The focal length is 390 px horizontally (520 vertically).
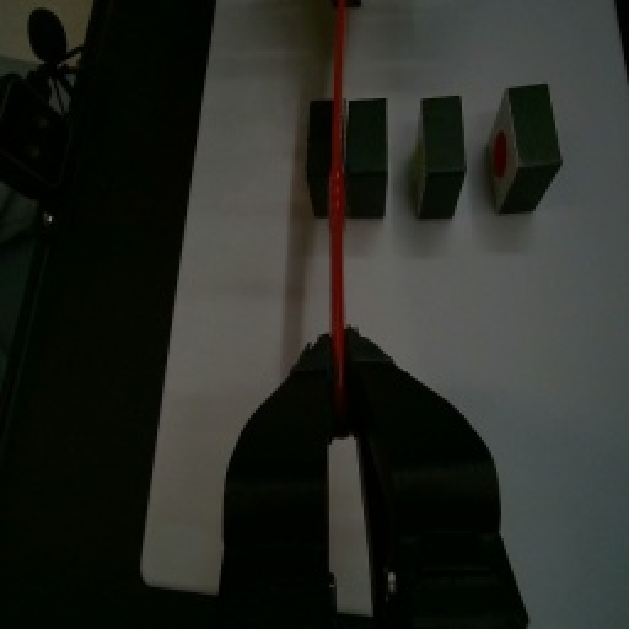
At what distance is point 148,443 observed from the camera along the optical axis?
0.224 meters

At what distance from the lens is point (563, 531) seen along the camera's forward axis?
7.16 inches

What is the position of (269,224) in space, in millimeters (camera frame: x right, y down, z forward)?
(-31, -42, 248)

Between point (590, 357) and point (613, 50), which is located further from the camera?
point (613, 50)

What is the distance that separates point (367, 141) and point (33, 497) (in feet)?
0.806

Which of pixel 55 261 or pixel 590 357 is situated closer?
pixel 590 357

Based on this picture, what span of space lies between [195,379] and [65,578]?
0.347 feet

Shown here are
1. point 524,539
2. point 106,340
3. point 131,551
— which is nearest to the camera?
point 524,539

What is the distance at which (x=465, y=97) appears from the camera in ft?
0.819

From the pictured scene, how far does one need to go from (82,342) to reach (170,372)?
6.6 centimetres

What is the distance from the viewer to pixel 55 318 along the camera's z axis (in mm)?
254

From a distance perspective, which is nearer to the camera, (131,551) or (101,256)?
(131,551)

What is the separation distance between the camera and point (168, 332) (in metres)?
0.240

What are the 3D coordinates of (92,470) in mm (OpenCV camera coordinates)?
(-132, 69, 224)

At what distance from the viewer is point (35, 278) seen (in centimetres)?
26.3

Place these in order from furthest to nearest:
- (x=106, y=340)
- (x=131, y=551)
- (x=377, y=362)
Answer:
1. (x=106, y=340)
2. (x=131, y=551)
3. (x=377, y=362)

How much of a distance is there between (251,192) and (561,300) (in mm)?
191

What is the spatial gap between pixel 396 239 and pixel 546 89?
9.5 cm

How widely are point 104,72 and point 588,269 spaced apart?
0.358m

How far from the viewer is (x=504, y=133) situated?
20.6cm

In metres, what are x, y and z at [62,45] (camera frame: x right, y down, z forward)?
(-0.193, -0.152, 0.290)

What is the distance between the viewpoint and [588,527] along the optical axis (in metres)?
0.181

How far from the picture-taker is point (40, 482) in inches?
8.91
